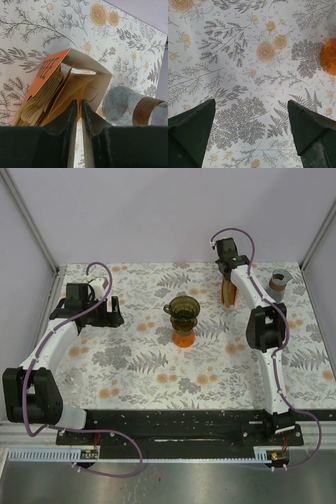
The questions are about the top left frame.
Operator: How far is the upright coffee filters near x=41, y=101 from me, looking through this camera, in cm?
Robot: Approximately 13.0cm.
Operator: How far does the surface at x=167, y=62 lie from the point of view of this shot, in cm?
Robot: About 42.5cm.
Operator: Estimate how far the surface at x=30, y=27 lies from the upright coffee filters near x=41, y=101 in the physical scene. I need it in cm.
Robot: Just about 13.2cm.
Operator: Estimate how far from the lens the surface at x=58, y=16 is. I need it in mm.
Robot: Close to 224mm.
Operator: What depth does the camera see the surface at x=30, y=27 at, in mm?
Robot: It's 204mm away.
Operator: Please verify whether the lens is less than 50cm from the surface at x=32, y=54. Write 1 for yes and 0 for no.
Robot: 1
